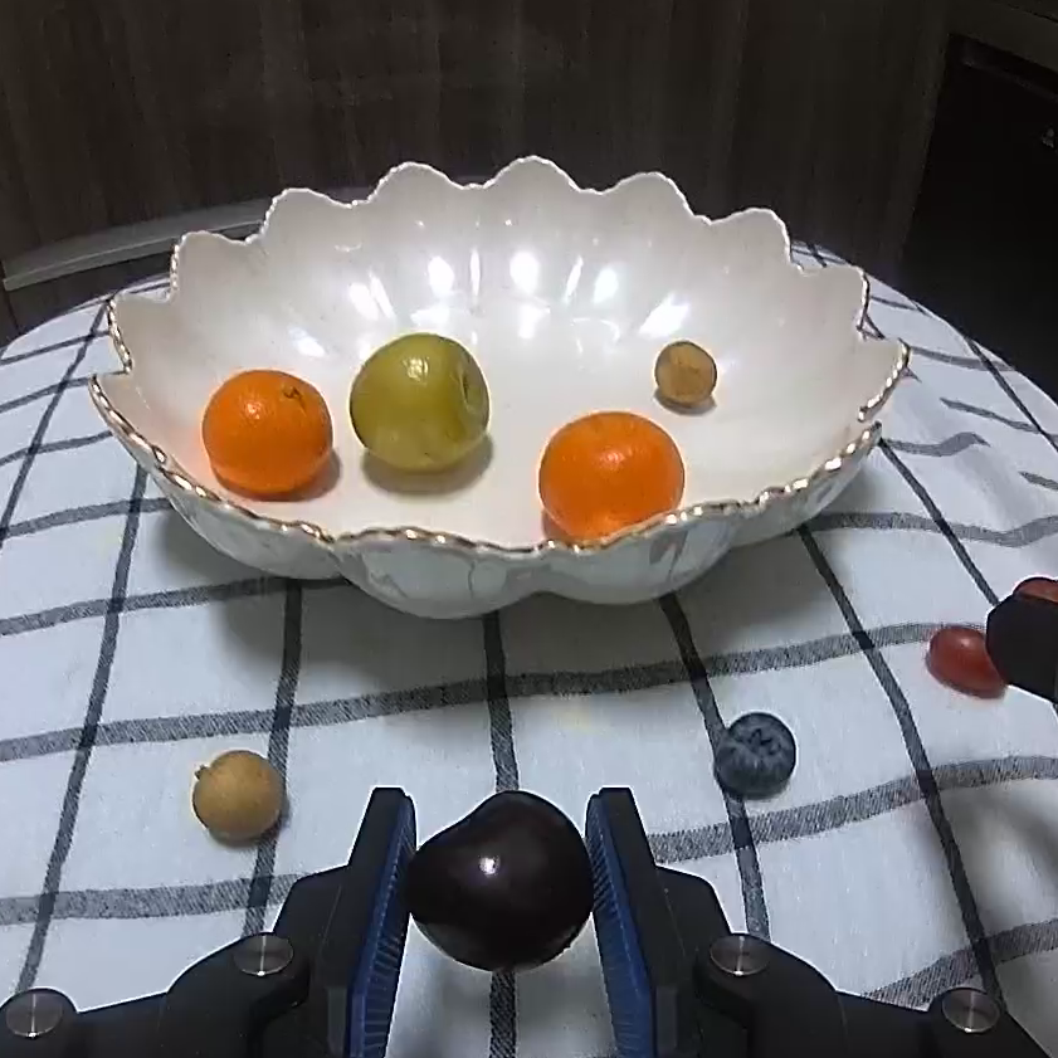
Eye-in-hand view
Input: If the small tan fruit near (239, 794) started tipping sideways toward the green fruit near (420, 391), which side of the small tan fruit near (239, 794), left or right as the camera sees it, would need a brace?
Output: right
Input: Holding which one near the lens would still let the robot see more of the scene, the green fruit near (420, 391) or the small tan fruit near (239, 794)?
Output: the small tan fruit
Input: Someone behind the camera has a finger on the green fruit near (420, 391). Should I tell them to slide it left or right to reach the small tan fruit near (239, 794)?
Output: left
